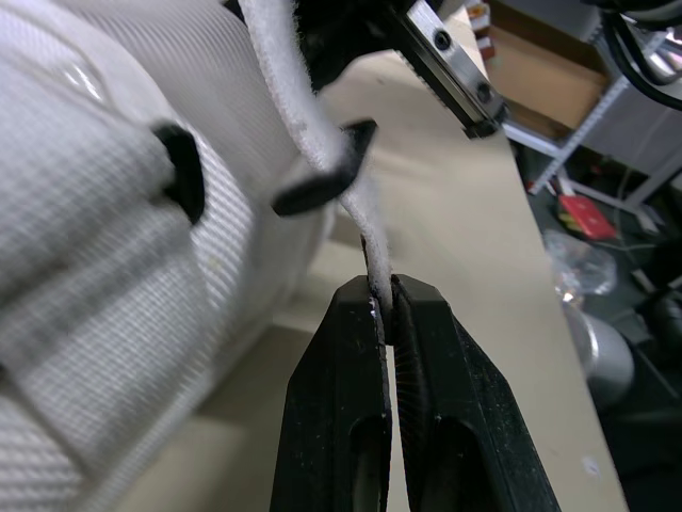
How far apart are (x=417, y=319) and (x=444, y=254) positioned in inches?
4.80

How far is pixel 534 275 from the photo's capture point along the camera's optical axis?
200 millimetres

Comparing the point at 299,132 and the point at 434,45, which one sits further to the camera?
the point at 434,45

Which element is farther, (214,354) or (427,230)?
(427,230)

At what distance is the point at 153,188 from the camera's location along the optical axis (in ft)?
0.201

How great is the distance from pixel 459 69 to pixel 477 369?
91mm

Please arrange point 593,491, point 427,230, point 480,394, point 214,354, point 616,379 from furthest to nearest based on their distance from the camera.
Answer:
point 616,379 > point 427,230 > point 593,491 > point 214,354 > point 480,394

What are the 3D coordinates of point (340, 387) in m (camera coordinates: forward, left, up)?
(0.061, 0.000, -0.020)

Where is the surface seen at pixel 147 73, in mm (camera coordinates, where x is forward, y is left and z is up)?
(76, 36, 33)

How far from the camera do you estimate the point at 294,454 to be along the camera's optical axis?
5.7 centimetres

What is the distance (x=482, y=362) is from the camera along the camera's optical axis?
0.222 ft

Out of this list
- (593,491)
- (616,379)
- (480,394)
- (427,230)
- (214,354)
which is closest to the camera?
(480,394)

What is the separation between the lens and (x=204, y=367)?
8.6 centimetres

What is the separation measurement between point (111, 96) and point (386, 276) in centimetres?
5.7

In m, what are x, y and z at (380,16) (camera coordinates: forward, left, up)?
(0.119, -0.011, 0.068)

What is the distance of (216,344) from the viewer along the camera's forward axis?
0.085 metres

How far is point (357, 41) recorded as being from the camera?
5.23 inches

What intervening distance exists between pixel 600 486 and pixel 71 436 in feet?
0.498

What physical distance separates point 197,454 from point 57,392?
0.049m

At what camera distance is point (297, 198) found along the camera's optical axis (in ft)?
0.246

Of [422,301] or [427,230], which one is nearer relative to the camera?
[422,301]

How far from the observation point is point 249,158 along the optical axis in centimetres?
8.3
